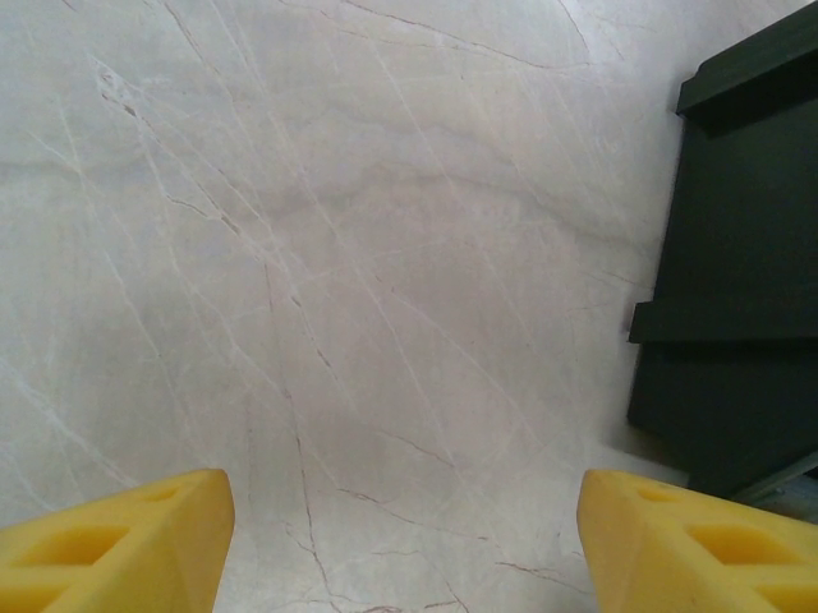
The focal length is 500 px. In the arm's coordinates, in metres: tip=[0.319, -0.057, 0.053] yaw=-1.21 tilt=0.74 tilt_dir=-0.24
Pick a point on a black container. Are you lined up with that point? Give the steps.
Black container: pixel (741, 281)
Spot straight below the gripper: (339, 468)
Error right in the picture ~ 0.110 m
Error up in the picture ~ 0.049 m
Picture right, in the arm's axes = (cos(yaw), sin(yaw)) = (cos(-1.21), sin(-1.21)) = (0.353, -0.936)
Picture up, in the arm's axes = (-sin(yaw), cos(yaw)) = (0.936, 0.353)
Move = error right * picture right + error up * picture up = 0.110 * (0.353, -0.936) + 0.049 * (0.936, 0.353) = (0.085, -0.086) m
Target = tip + move = (0.319, -0.057) + (0.085, -0.086) = (0.404, -0.143) m
Distance to move = sqrt(0.085**2 + (-0.086)**2) = 0.121 m
Lined up (within 0.02 m)? 0.121 >= 0.02, so no
